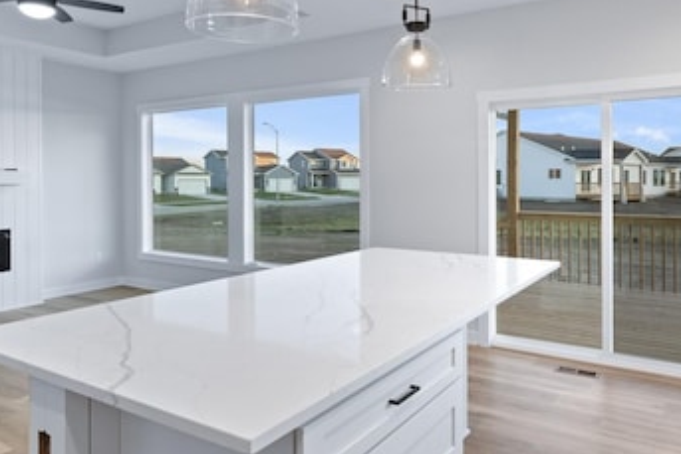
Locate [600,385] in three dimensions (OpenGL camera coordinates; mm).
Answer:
(1650, -991, -3645)

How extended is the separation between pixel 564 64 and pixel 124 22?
4.15 meters

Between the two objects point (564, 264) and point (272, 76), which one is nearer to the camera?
point (564, 264)

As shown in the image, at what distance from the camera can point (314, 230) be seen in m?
5.61

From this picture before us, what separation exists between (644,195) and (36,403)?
152 inches

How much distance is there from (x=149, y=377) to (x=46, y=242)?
5.59 metres

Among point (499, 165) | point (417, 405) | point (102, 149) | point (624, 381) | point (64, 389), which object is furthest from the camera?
point (102, 149)

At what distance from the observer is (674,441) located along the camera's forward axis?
292 centimetres

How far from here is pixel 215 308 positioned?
1.93 meters

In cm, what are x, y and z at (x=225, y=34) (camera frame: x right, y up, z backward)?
(-43, 73, -204)

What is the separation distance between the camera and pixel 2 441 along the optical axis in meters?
2.93

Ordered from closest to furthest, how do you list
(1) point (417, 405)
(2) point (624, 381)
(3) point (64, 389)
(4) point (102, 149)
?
(3) point (64, 389) < (1) point (417, 405) < (2) point (624, 381) < (4) point (102, 149)

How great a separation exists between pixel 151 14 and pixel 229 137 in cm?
140

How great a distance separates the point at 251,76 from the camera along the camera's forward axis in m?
5.54

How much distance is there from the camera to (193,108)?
20.2 ft

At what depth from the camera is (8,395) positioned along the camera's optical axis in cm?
352

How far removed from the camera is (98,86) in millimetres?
6420

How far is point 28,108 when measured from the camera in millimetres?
5677

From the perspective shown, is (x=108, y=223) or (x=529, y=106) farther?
(x=108, y=223)

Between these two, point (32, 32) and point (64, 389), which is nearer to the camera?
point (64, 389)

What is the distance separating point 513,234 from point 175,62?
13.2ft

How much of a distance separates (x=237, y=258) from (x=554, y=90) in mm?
3511

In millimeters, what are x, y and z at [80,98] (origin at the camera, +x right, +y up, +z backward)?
(-2969, 1491, -6258)
